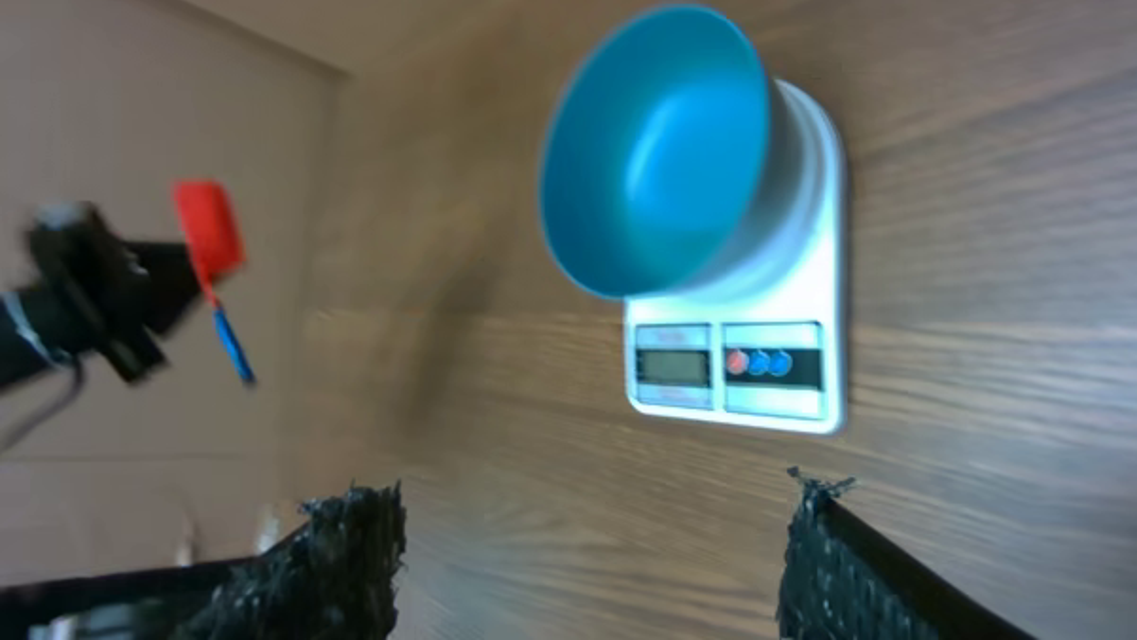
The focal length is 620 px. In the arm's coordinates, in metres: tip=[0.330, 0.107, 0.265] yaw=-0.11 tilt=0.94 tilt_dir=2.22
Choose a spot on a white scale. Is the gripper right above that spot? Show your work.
White scale: pixel (738, 337)
Spot straight below the gripper: (992, 456)
Error right in the picture ≈ -0.125 m
Error up in the picture ≈ 0.067 m
Picture right, in the arm's axes = (cos(yaw), sin(yaw)) = (cos(-0.11), sin(-0.11)) = (0.994, -0.110)
Picture up, in the arm's axes = (-sin(yaw), cos(yaw)) = (0.110, 0.994)
Move = error right × picture right + error up × picture up = -0.125 × (0.994, -0.110) + 0.067 × (0.110, 0.994) = (-0.117, 0.080) m
New position = tip + move = (0.330, 0.107) + (-0.117, 0.080) = (0.213, 0.187) m
Length of the move = √((-0.117)² + 0.080²) = 0.142 m
Lined up (within 0.02 m)? 0.142 ≥ 0.02, so no
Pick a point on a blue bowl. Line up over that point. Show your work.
Blue bowl: pixel (657, 135)
Spot straight below the gripper: (992, 456)
Error right in the picture ≈ -0.166 m
Error up in the picture ≈ 0.204 m
Picture right, in the arm's axes = (cos(yaw), sin(yaw)) = (cos(-0.11), sin(-0.11)) = (0.994, -0.110)
Picture up, in the arm's axes = (-sin(yaw), cos(yaw)) = (0.110, 0.994)
Move = error right × picture right + error up × picture up = -0.166 × (0.994, -0.110) + 0.204 × (0.110, 0.994) = (-0.143, 0.221) m
New position = tip + move = (0.330, 0.107) + (-0.143, 0.221) = (0.187, 0.328) m
Length of the move = √((-0.143)² + 0.221²) = 0.263 m
Lined up to begin with (within 0.02 m)? 0.263 ≥ 0.02, so no
